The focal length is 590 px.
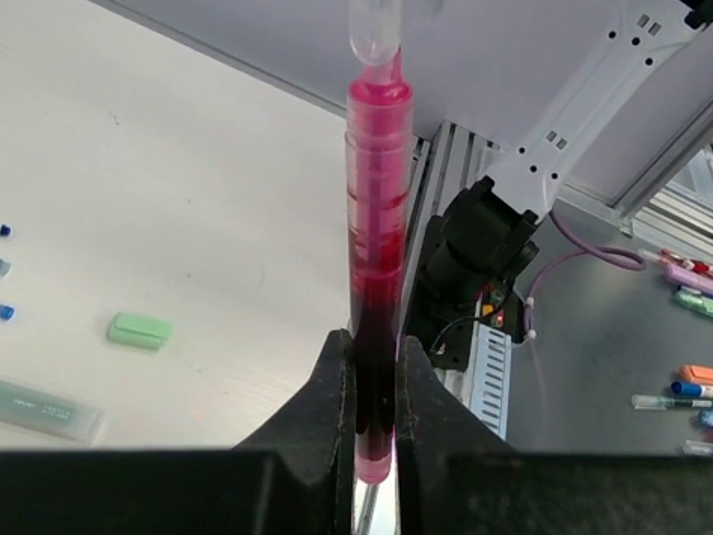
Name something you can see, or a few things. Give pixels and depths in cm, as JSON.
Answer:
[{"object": "pink pen", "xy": [376, 255], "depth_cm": 10.1}]

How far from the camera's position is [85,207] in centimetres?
54.0

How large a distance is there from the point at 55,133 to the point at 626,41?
0.515 meters

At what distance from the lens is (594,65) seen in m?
0.441

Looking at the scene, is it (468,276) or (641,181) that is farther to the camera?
(641,181)

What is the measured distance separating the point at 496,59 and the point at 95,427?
2.061 feet

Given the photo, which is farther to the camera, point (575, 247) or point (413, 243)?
point (575, 247)

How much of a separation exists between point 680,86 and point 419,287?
0.441 m

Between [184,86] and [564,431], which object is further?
[184,86]

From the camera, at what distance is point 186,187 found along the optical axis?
0.595 meters

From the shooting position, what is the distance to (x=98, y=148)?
1.931 feet

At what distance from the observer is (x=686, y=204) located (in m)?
0.936

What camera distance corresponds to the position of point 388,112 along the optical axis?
83mm

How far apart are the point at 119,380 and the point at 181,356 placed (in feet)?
0.163

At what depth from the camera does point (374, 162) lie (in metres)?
0.088

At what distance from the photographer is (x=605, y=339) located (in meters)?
0.663

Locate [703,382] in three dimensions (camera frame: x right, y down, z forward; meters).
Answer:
(0.402, 0.133, 0.653)

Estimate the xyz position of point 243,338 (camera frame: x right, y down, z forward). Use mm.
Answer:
(-96, 61, 510)
